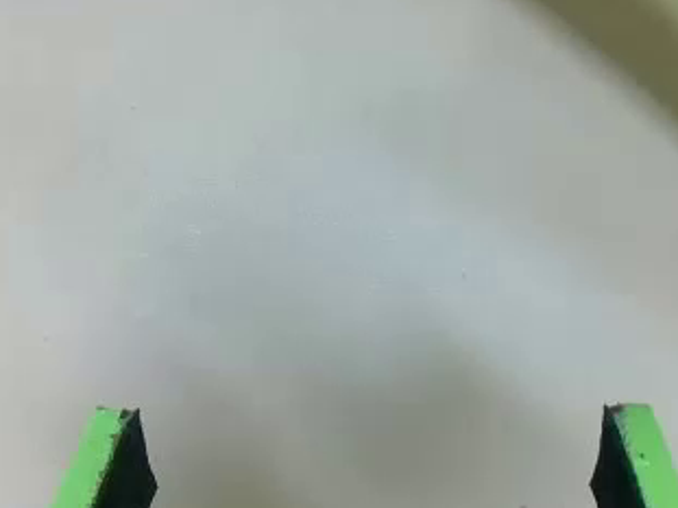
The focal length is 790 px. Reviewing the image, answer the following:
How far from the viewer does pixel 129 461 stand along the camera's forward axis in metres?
0.12

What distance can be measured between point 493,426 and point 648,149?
0.11 m

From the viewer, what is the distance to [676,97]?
26.0cm

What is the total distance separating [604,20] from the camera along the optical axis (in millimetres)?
258

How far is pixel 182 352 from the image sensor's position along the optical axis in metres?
0.24

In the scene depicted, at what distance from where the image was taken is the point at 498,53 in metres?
0.25

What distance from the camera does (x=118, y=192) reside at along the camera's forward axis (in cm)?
24.1

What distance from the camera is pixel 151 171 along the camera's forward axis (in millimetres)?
242

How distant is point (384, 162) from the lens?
24.9 cm

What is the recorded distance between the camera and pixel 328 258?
0.25 m

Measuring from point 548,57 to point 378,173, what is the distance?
0.07 meters

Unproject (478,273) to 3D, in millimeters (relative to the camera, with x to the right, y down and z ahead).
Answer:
(45, 7, 251)

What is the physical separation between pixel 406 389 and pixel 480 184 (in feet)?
0.23

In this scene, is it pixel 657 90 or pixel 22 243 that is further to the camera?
pixel 657 90

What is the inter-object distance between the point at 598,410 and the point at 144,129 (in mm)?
176

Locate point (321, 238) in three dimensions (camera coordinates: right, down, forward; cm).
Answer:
(-0.5, -0.5, 24.6)

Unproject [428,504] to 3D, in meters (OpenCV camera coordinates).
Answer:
(0.029, 0.082, 0.247)

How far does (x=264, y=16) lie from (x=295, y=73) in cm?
2.2

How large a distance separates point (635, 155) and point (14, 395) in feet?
0.73
